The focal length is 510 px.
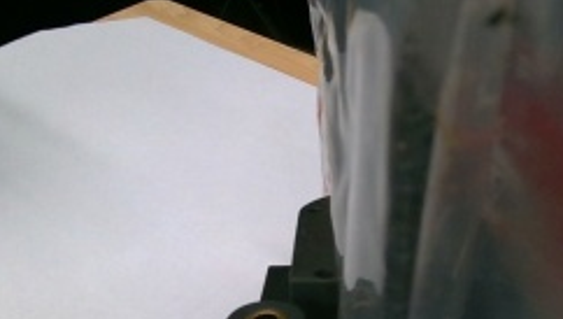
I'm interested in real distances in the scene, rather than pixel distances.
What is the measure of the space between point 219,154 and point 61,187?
13.1 cm

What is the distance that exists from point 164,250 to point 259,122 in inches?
6.56

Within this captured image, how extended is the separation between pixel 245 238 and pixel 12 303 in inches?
6.23

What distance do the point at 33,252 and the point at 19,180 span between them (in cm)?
9.1

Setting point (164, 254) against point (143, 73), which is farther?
point (143, 73)

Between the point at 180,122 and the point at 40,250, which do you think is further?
the point at 180,122

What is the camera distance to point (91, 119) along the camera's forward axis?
0.513m

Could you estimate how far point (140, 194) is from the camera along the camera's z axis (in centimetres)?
42.5

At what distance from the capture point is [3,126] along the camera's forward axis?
1.689 feet

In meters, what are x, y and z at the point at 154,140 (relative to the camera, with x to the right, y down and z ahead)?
(-0.114, -0.016, 0.481)

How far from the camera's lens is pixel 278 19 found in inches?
69.28

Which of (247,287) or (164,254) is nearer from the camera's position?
(247,287)

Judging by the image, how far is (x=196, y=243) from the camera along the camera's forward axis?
1.244ft

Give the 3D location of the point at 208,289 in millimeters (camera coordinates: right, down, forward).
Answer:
(-49, 89, 344)

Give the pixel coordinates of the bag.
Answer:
(499, 157)

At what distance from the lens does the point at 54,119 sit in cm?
51.9

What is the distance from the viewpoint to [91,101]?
54.0cm

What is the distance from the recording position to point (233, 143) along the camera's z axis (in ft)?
1.538
